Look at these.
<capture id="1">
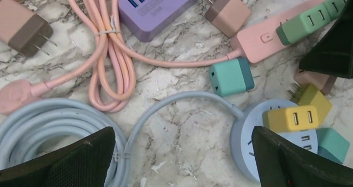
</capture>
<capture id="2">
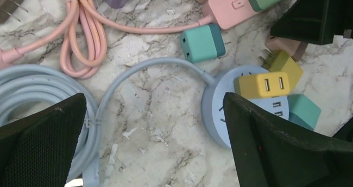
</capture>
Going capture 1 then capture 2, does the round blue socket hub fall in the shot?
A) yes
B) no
B) no
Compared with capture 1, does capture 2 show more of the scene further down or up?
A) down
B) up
A) down
